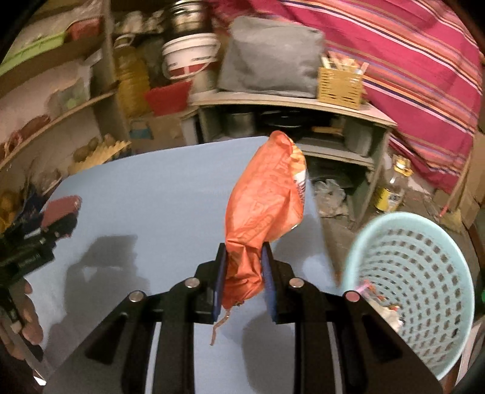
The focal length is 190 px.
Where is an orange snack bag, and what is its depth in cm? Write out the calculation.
Pixel: (267, 200)
Endpoints: (226, 207), (279, 237)
Size in pixels = sqrt((279 - 226)^2 + (237 - 207)^2) = 61 px
Real size ≈ 4.5 cm
Depth = focal length * real size / size in pixels = 190 * 4.5 / 61 = 14.0 cm
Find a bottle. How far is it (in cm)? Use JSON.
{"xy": [394, 188], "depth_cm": 74.0}
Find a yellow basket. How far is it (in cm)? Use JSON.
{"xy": [339, 82], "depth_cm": 47.9}
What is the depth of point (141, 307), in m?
0.056
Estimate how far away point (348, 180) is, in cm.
86.9
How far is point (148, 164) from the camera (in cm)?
39.2
